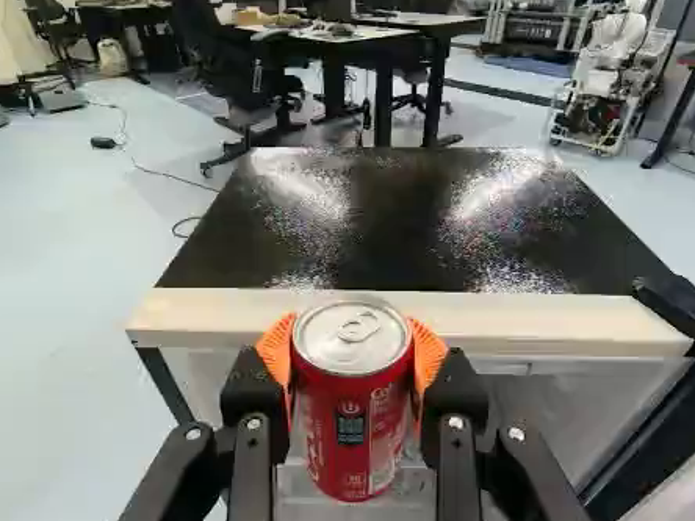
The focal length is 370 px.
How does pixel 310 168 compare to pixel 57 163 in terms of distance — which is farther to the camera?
pixel 57 163

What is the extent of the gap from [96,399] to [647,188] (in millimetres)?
2961

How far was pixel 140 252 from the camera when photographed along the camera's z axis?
1.779m

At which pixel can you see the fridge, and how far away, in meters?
[417, 227], 0.398 meters

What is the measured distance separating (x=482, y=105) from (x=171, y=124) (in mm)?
2878

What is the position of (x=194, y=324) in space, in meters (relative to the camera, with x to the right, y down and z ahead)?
(-0.119, 0.051, 0.293)

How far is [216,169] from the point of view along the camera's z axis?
8.305ft

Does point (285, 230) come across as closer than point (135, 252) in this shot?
Yes

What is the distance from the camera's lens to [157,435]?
3.448ft

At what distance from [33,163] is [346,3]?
2393 mm

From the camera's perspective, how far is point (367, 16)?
221.2 centimetres

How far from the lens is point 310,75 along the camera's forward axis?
4.600 meters

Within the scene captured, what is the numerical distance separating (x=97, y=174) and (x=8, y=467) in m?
2.029

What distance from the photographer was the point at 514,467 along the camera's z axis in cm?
11.0

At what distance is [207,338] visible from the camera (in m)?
0.291

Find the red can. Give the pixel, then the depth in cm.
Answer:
(352,421), 17.3 cm

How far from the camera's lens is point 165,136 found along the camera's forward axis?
3.052m

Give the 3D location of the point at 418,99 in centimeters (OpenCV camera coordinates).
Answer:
(63.2, -141.7, 333.5)
